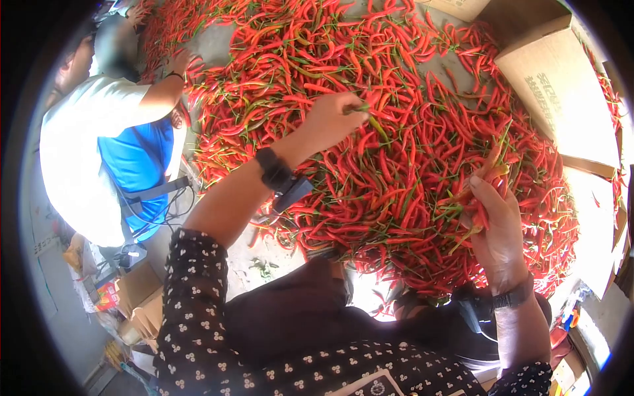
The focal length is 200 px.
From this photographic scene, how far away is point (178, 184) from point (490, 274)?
0.684 meters

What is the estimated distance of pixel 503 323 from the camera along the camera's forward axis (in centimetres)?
15.3

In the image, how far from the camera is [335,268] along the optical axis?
45.2cm

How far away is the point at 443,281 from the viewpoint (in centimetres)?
39.8

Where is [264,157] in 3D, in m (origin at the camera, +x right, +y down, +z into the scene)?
(-0.090, -0.066, 0.243)

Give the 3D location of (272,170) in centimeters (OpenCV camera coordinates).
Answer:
(-7.9, -4.9, 24.5)

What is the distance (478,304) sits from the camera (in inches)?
6.69

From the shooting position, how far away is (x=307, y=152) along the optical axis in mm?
262

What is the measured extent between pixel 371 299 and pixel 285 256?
0.277 m

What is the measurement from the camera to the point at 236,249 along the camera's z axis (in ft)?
1.855

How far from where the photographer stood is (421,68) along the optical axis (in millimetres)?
349

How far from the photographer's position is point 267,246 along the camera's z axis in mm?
541

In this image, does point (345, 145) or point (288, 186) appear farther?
point (345, 145)

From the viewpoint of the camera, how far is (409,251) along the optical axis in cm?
40.8

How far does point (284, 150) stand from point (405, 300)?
19.41 inches

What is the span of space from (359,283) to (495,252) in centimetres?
42.3

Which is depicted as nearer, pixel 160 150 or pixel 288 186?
pixel 288 186

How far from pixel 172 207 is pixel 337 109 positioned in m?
0.583

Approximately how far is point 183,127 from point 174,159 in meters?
0.108

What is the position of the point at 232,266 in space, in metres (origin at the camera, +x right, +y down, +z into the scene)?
(-0.336, 0.185, 0.587)
